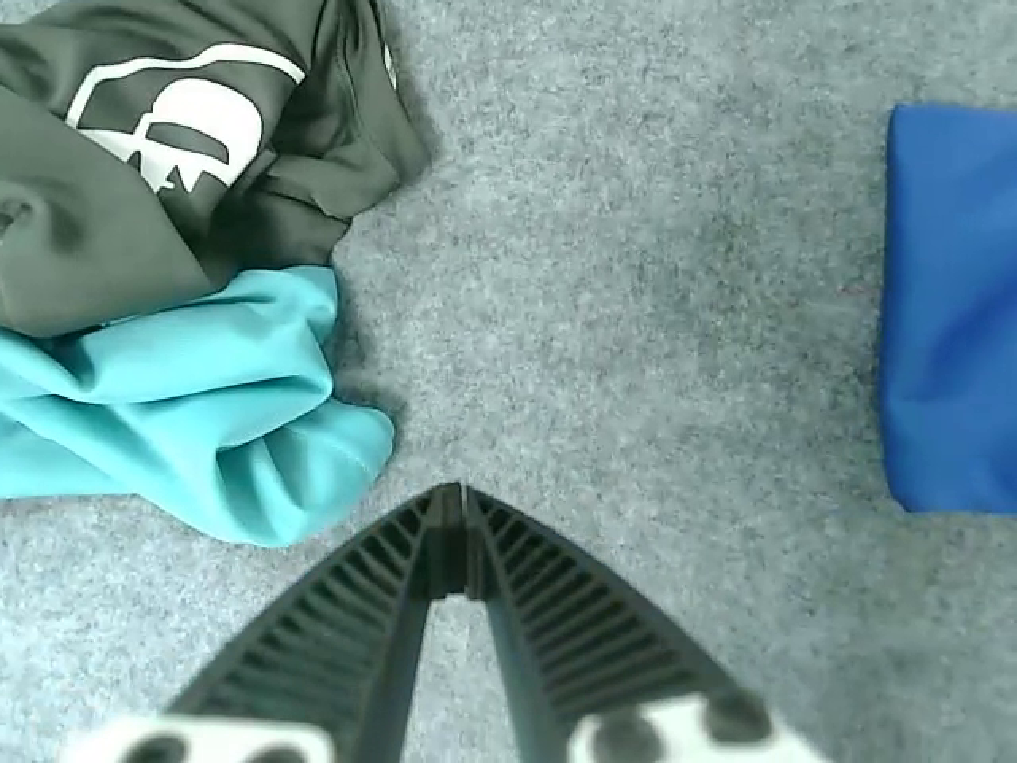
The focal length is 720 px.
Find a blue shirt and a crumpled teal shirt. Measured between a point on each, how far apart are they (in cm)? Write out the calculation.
Blue shirt: pixel (954, 302), depth ≈ 25.8 cm
Crumpled teal shirt: pixel (191, 404), depth ≈ 24.6 cm
Offset in the image plane ≈ 27.0 cm
Depth offset = 25.8 − 24.6 = 1.2 cm
Straight-line distance = √(offset in the image plane² + depth offset²) = √(27.0² + 1.2²) = 27.0 cm
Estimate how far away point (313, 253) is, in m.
0.282
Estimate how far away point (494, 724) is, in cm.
27.3
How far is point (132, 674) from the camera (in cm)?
29.1
